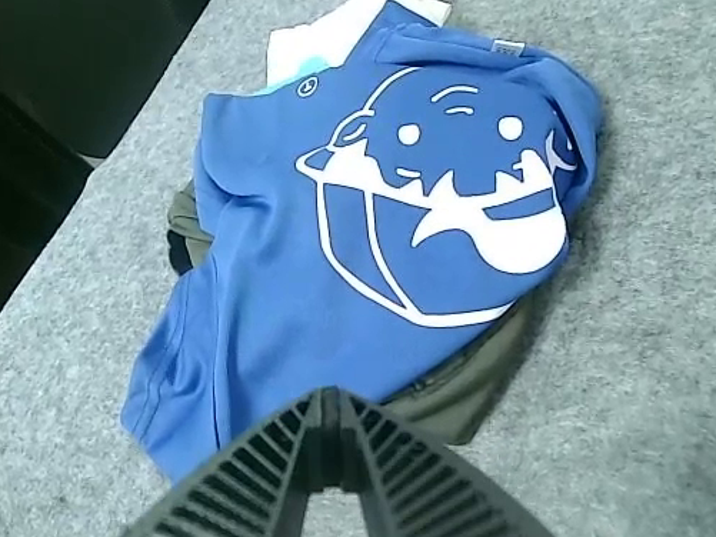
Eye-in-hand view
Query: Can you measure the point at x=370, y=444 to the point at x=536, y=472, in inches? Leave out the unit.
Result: 6.0
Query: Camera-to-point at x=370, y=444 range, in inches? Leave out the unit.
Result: 4.3
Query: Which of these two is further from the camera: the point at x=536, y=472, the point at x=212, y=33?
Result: point at x=212, y=33
